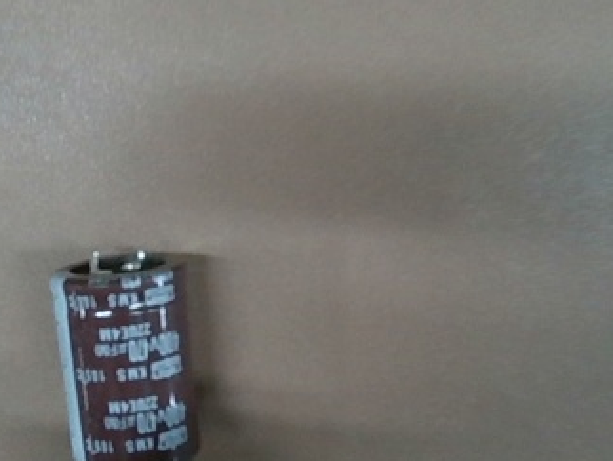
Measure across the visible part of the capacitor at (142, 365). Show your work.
Physical size ≈ 2.6 cm
Edge pixels: (66, 371), (187, 362)
Size in pixels = sqrt((187 - 66)^2 + (371 - 362)^2) = 121 px
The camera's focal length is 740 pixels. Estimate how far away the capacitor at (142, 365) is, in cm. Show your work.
Distance = focal length * physical size / size in pixels = 740 * 2.6 / 121 = 15.9 cm
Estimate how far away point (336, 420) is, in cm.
18.7
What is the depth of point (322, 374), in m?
0.185
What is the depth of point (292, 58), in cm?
17.0
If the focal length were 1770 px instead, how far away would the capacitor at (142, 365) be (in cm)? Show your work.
Distance = focal length * physical size / size in pixels = 1770 * 2.6 / 121 = 38.0 cm
